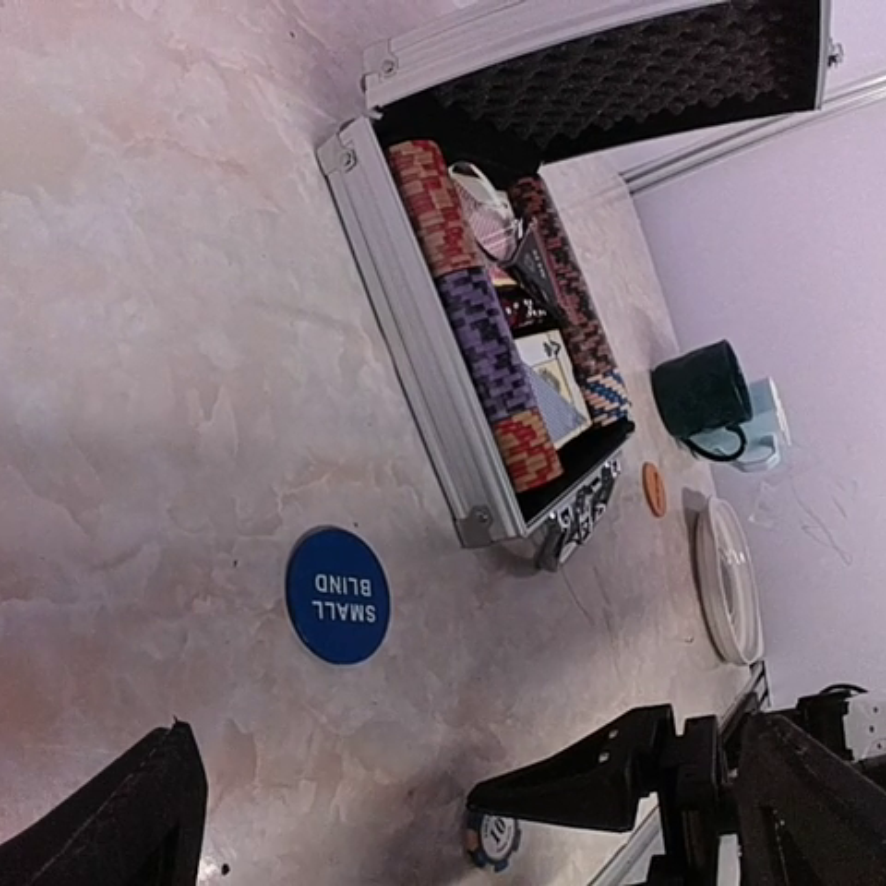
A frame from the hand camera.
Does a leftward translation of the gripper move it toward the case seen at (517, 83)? no
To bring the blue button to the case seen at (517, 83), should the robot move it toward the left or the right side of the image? right
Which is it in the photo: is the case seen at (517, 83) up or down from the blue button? up
